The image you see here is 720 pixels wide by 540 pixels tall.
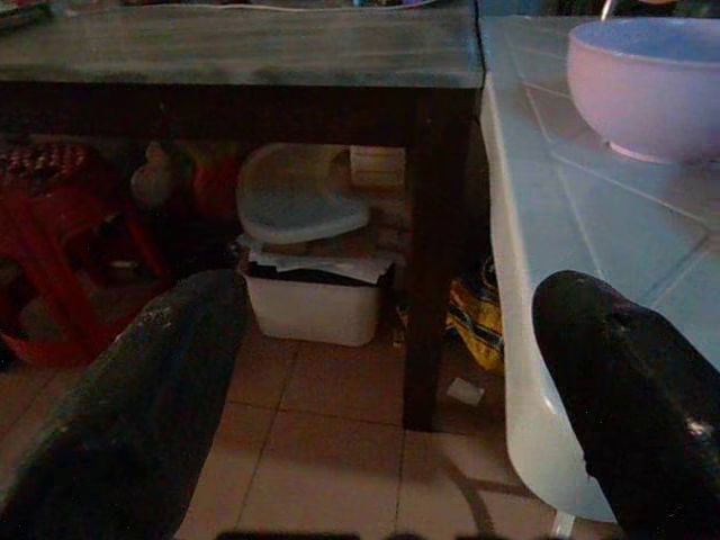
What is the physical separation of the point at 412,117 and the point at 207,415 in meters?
0.44

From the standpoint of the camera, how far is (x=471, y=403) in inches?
35.03

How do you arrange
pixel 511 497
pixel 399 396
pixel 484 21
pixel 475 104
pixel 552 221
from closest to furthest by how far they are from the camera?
pixel 552 221 → pixel 475 104 → pixel 484 21 → pixel 511 497 → pixel 399 396

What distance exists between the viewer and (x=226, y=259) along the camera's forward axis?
1156mm

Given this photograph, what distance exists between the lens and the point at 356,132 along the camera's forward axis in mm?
488

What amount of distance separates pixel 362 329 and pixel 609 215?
77.5cm

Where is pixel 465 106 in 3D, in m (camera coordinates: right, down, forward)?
(0.098, -0.161, 0.450)

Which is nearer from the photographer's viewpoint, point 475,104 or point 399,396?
point 475,104

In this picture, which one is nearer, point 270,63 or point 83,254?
point 270,63

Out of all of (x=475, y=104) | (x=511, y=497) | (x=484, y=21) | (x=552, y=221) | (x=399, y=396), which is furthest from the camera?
(x=399, y=396)

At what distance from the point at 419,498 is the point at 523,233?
0.69 metres

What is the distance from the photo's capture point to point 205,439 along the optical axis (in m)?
0.08

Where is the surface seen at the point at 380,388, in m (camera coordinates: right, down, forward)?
(0.030, 0.239, 0.918)

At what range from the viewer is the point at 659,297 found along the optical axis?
0.17m

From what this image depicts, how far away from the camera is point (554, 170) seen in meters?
0.26

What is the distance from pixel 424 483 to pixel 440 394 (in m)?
0.18

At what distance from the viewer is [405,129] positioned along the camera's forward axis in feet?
1.57

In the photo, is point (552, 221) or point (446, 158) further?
point (446, 158)

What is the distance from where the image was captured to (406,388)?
0.80 metres

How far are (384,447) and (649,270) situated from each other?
73.0 centimetres

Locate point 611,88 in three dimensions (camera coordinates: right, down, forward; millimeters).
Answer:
(134, -99, 247)

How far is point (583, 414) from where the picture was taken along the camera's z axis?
0.265 feet

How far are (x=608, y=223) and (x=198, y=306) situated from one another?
198 millimetres
